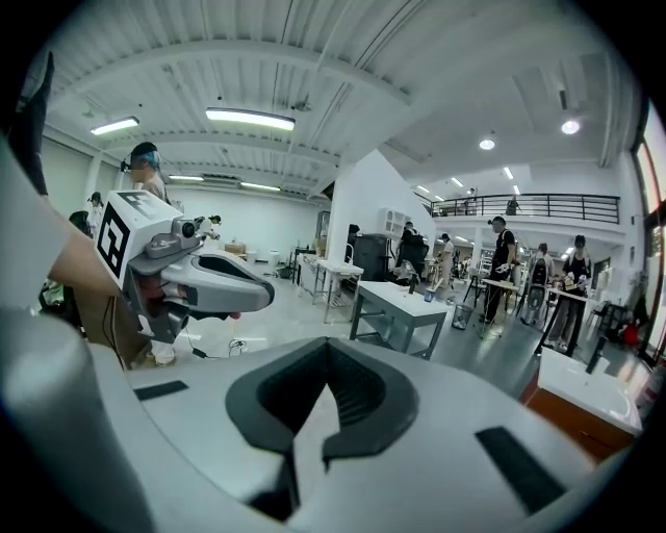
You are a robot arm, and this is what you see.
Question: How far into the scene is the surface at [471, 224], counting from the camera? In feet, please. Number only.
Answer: 15.0

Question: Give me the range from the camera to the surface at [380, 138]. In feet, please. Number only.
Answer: 5.9

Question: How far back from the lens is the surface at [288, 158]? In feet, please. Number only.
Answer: 10.1

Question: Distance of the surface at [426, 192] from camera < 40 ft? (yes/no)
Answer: yes

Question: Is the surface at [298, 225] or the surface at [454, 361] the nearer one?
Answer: surface at [454, 361]

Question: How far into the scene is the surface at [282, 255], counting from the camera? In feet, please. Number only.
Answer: 19.0

